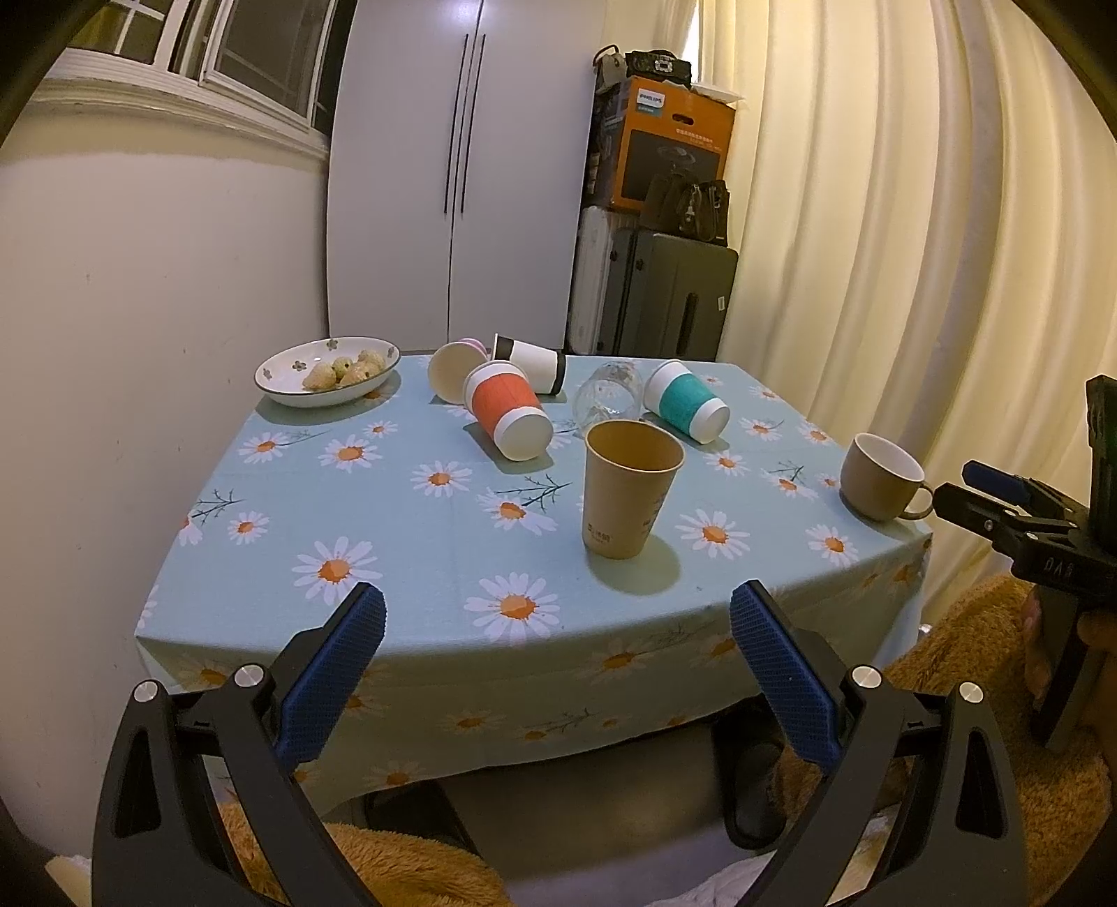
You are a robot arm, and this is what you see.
Rebuilding this photo as paper cutout layers, should the teal-banded cup @ (676, 395) be placed in front of the tan paper cup @ (614, 524)?
no
Subtracting the camera distance of the tan paper cup @ (614, 524) from that of the teal-banded cup @ (676, 395), is the result positive or negative?
positive
Which vertical line of a 3x3 composition grid lies farther from the bowl @ (280, 376): right or left?
right
Reading the photo left to right like a line of English text, do you come to the bowl @ (280, 376) after or before the photo's centre?
before
